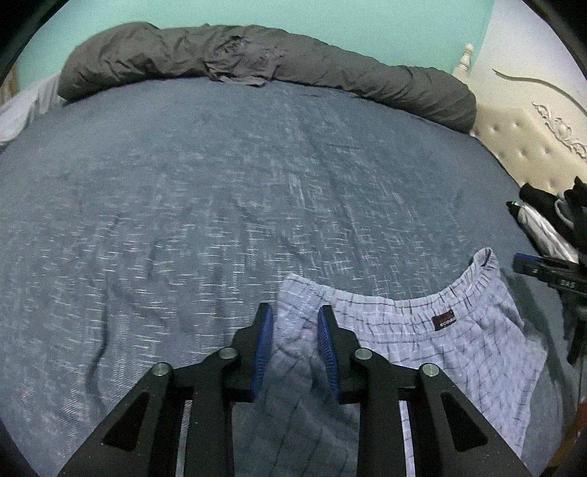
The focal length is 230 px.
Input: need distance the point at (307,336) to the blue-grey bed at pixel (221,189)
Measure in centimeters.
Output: 15.0
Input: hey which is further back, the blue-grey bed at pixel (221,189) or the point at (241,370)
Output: blue-grey bed at pixel (221,189)
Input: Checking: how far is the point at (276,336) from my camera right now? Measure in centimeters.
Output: 13.4
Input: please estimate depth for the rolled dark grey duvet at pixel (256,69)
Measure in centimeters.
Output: 46.3
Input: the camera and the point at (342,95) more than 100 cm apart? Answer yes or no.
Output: No.
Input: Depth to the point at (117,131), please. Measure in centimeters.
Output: 23.4
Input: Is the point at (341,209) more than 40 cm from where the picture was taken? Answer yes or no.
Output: No.
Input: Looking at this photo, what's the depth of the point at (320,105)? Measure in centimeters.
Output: 45.0
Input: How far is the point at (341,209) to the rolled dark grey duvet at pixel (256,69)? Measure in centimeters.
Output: 53.6
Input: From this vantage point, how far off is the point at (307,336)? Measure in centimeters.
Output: 13.7
